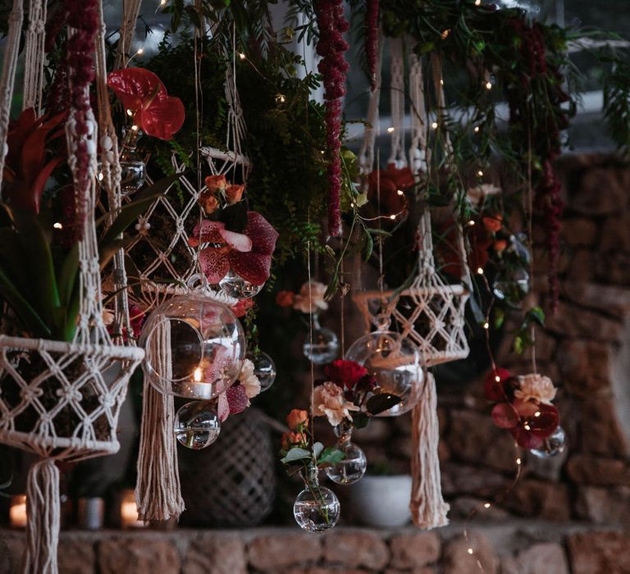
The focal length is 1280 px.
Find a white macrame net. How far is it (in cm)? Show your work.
Pixel: (426, 289)
Edges: (399, 38), (429, 366)
Span in the image = sqrt((429 - 399)^2 + (366 - 38)^2) = 329 px
Real span ≈ 54.7 cm
Depth = focal length * real span / span in the image = 1280 * 54.7 / 329 = 212.8 cm
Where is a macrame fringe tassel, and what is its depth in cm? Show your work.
Pixel: (158, 440)
Edges: (158, 324), (158, 519)
Span in the image = 519 - 324 = 195 px
Real span ≈ 26.5 cm
Depth = focal length * real span / span in the image = 1280 * 26.5 / 195 = 173.9 cm
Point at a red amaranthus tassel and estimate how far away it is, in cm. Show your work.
Pixel: (550, 225)
Edges: (547, 159), (555, 310)
Span in the image = sqrt((555 - 547)^2 + (310 - 159)^2) = 151 px
Real span ≈ 28.8 cm
Depth = focal length * real span / span in the image = 1280 * 28.8 / 151 = 244.1 cm
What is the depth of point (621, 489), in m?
3.285
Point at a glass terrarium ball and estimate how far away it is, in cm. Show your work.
Pixel: (193, 347)
Edges: (168, 299), (217, 394)
Span in the image = sqrt((217 - 168)^2 + (394 - 299)^2) = 107 px
Real span ≈ 13.2 cm
Depth = focal length * real span / span in the image = 1280 * 13.2 / 107 = 157.9 cm
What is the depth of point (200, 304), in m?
1.585
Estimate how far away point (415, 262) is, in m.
2.160
